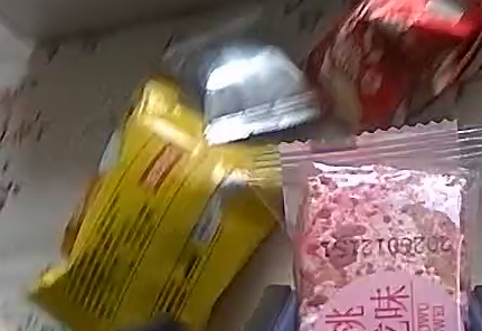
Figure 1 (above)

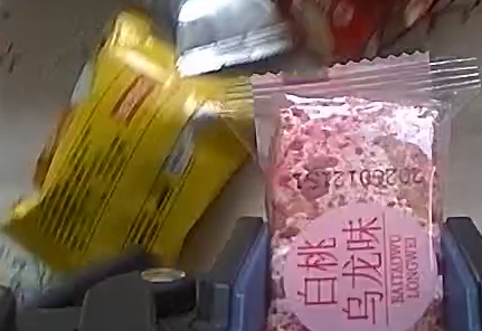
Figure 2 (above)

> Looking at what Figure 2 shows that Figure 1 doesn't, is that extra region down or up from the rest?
down
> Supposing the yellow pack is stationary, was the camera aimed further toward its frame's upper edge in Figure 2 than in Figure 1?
no
